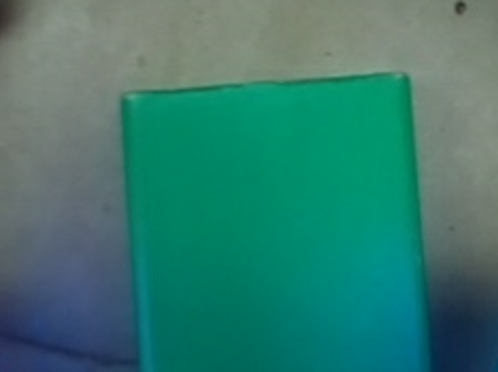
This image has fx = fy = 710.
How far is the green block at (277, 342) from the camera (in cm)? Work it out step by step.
Real size ≈ 2.8 cm
Edge pixels: (141, 352), (425, 332)
Size in pixels = √((425 − 141)² + (352 − 332)²) = 285 px
Distance = focal length × real size ÷ size in pixels = 710 × 2.8 ÷ 285 = 7.0 cm
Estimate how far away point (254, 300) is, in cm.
6.8
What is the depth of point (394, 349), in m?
0.069
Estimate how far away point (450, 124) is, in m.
0.086
